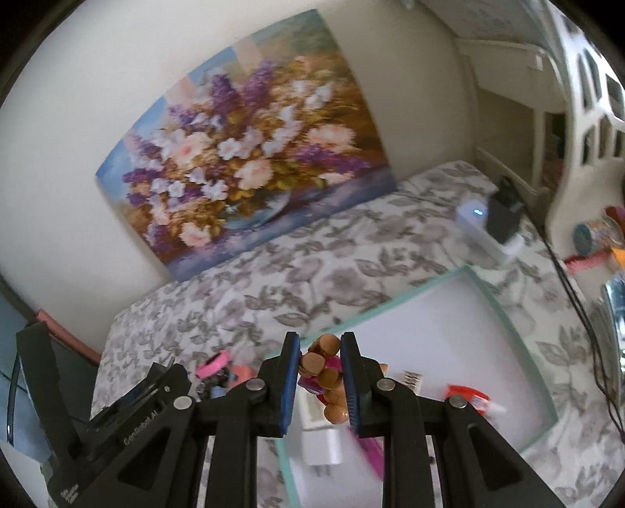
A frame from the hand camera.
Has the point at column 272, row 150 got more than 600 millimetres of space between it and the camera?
nope

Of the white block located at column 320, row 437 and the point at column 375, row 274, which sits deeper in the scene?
point at column 375, row 274

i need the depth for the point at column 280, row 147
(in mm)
382

